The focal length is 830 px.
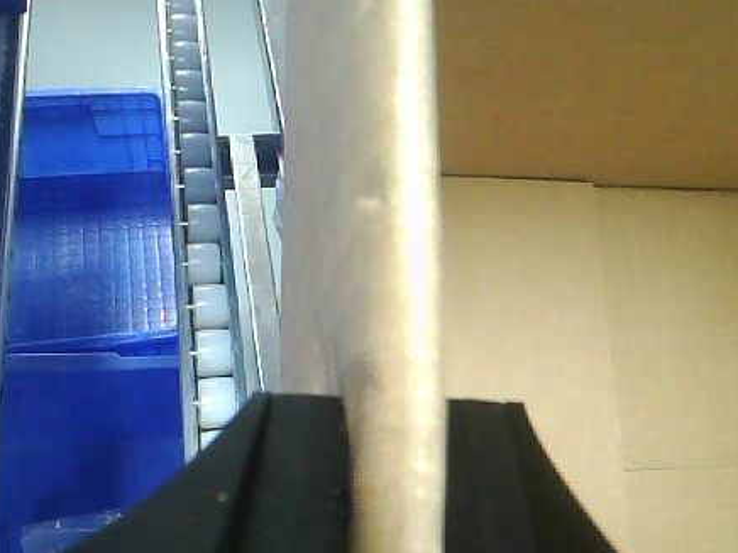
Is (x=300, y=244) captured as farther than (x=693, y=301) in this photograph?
No

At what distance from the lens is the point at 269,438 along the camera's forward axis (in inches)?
4.06

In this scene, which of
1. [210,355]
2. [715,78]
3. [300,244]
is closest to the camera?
[300,244]

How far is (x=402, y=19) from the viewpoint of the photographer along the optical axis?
0.108m

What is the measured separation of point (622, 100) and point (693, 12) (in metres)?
0.054

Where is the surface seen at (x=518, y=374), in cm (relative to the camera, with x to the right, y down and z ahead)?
(6.0, 3.9, 33.4)

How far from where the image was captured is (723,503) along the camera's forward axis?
344 mm

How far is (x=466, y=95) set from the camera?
0.291 metres

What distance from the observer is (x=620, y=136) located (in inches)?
12.80

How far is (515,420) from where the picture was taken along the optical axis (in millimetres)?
106

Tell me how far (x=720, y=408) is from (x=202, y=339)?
0.317m

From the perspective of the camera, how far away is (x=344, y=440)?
0.102 metres

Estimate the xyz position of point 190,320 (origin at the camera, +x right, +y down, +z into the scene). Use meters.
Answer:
(-0.118, 0.029, 0.550)

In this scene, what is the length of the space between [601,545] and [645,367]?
0.924 feet

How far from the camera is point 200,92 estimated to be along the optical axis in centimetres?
70.0

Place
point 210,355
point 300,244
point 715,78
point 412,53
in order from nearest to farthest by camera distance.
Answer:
1. point 412,53
2. point 300,244
3. point 715,78
4. point 210,355

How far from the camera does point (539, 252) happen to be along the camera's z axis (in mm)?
354

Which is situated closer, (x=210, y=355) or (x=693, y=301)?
(x=693, y=301)

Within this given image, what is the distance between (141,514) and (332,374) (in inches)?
1.65

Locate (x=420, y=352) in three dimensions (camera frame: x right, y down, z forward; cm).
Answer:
(0.6, 0.9, 9.5)

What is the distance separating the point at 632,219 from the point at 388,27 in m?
0.287

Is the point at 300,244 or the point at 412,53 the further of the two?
the point at 300,244

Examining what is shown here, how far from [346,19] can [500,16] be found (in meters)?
0.127
